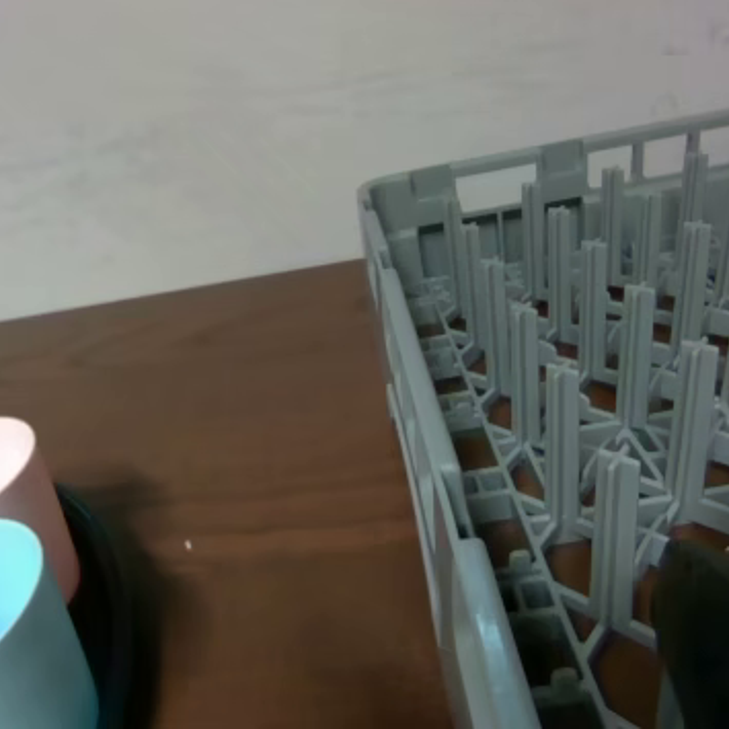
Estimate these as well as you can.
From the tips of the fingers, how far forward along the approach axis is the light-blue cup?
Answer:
about 75 mm
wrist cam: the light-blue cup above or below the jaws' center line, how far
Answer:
112 mm down
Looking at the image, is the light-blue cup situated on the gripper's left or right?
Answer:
left
